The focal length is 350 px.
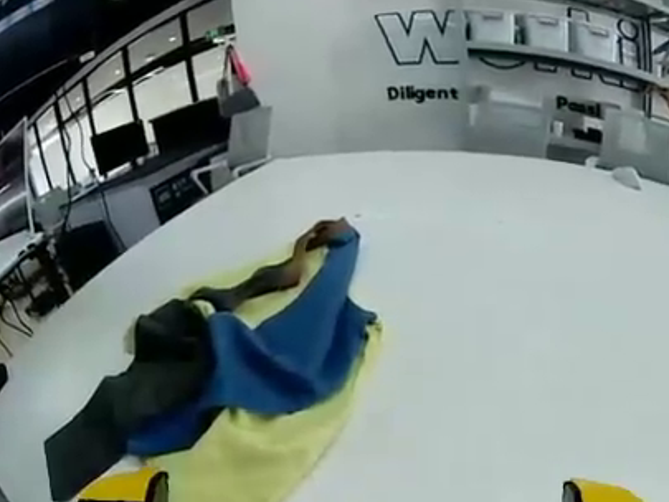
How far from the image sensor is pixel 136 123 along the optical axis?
2.571m

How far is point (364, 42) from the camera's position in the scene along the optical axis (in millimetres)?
2343

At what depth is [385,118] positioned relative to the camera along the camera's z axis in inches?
101.23

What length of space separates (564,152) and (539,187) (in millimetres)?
1397

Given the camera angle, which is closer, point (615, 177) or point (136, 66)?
point (615, 177)

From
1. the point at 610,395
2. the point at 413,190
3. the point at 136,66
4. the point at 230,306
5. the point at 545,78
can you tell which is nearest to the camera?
the point at 610,395

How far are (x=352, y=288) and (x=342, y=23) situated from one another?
2.653 m

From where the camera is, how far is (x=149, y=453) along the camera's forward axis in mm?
208

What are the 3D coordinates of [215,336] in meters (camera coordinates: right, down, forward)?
(-0.100, 0.067, 0.272)

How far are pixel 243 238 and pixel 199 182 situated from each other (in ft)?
6.406

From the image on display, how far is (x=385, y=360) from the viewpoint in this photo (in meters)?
0.274

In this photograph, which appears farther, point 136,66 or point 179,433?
point 136,66

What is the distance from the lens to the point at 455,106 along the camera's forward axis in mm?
2381

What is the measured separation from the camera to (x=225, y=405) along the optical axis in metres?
0.213

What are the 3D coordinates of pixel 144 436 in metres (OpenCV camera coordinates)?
(-0.156, 0.138, 0.219)

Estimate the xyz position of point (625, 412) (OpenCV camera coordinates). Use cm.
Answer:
(22.3, 11.0, 17.6)

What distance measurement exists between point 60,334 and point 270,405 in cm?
41.5

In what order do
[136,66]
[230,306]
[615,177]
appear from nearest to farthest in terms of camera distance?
[230,306] → [615,177] → [136,66]

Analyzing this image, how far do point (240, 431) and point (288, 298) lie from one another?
7.07 inches

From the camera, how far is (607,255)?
1.254ft

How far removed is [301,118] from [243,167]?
988 millimetres

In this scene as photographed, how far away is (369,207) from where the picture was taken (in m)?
0.609
